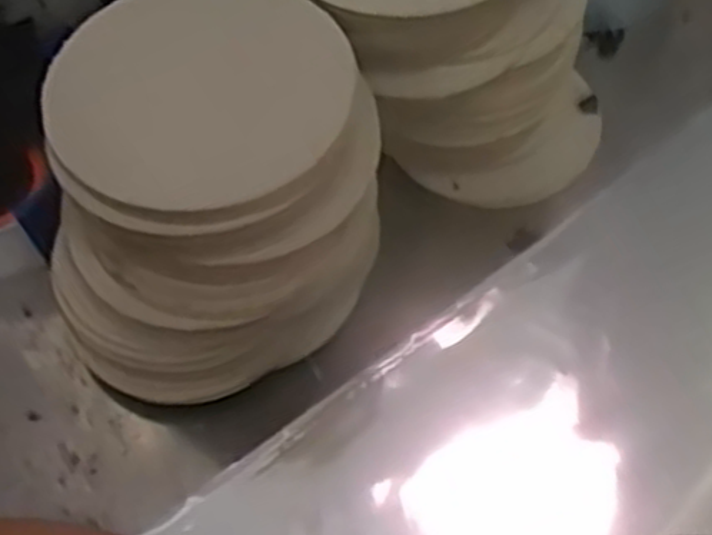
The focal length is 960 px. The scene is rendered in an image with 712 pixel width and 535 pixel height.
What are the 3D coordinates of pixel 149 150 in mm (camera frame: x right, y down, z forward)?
(-105, -59, 505)

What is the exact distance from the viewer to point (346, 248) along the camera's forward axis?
513 mm

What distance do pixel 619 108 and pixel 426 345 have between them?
26.3cm

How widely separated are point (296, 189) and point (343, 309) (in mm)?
135

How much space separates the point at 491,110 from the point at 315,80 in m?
0.126

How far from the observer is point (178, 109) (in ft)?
1.662

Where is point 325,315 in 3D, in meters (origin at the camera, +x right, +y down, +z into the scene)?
(-0.018, 0.028, 0.560)

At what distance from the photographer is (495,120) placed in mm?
587

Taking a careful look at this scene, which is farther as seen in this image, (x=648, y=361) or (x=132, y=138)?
(x=648, y=361)

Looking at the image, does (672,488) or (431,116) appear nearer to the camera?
(672,488)

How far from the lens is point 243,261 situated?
1.530ft

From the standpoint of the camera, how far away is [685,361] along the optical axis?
552 mm

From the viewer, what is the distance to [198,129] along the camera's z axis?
19.91 inches

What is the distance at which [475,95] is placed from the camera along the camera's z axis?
0.559 m

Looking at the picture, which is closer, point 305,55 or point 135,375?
point 305,55

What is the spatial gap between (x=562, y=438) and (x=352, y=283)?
14.9 centimetres

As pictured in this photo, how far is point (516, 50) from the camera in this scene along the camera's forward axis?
544 millimetres

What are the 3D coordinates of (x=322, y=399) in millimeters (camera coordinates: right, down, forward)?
(-19, 76, 553)

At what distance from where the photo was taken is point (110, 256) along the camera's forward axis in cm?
50.8

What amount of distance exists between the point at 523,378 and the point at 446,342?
50 mm

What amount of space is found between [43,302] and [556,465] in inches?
13.11
